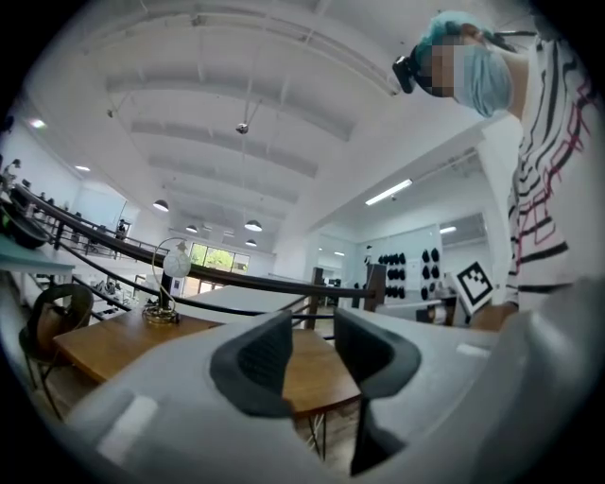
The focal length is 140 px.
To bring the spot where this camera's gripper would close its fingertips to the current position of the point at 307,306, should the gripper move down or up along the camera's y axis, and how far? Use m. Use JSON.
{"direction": "down", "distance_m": 1.244}

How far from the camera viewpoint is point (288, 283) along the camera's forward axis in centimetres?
103.3

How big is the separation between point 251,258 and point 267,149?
4903mm

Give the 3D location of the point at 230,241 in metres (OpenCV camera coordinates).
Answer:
(-3.739, 0.013, 6.372)

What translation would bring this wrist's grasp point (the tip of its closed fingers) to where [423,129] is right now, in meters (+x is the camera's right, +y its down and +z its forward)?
(1.228, -1.264, 0.934)

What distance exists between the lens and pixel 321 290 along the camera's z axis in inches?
44.00

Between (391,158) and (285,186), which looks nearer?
(391,158)

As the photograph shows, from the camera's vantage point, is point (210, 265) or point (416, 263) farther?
point (210, 265)

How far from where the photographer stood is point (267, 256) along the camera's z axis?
675.5 cm

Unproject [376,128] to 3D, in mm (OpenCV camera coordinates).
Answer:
(1083, -1793, 1782)

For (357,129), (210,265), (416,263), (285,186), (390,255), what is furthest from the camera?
(210,265)

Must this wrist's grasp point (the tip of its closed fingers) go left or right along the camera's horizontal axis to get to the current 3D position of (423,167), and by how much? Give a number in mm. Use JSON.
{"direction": "right", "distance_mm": 1262}

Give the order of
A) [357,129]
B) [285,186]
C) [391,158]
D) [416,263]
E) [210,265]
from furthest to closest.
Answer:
1. [210,265]
2. [285,186]
3. [416,263]
4. [357,129]
5. [391,158]

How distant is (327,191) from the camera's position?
9.813 ft

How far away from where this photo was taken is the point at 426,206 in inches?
108.47

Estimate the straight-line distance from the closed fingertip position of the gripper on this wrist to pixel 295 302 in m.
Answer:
2.775

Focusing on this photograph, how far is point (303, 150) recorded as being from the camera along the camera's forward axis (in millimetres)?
3248

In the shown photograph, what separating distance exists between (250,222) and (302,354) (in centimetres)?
439.1

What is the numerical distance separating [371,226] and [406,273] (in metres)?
1.829

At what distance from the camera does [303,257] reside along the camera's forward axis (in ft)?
12.825

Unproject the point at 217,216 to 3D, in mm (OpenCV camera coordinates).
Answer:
(-4286, -1160, 6101)

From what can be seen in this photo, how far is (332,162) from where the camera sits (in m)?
3.059

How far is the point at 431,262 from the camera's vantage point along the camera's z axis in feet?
8.585

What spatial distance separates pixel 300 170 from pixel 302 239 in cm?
200.9

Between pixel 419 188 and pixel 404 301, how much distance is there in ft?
9.218

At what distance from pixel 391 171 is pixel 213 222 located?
734.7cm

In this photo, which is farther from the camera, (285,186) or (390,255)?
(285,186)
